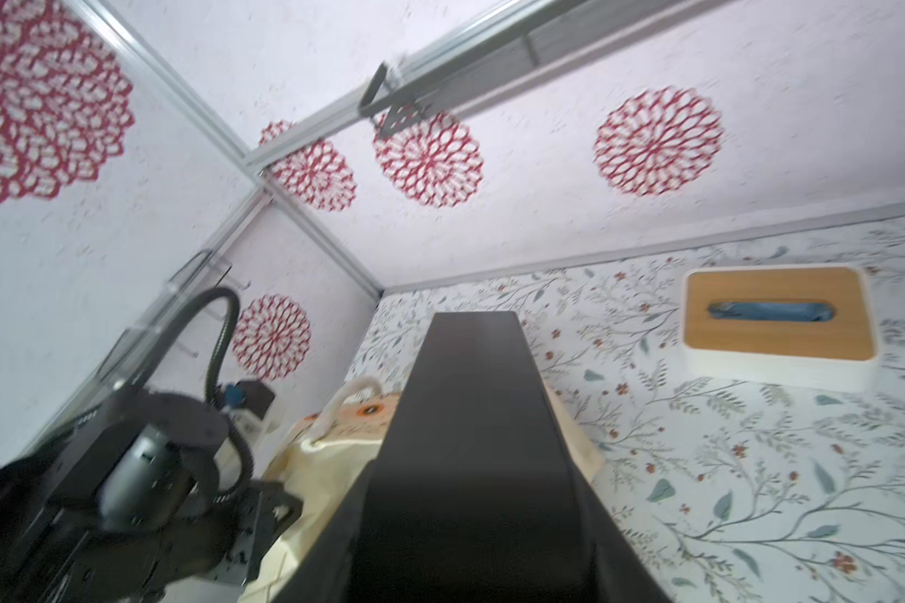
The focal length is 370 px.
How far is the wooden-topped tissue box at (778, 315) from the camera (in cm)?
42.2
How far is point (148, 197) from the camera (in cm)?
63.9
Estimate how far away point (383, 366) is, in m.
0.812
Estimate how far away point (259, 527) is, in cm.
30.4
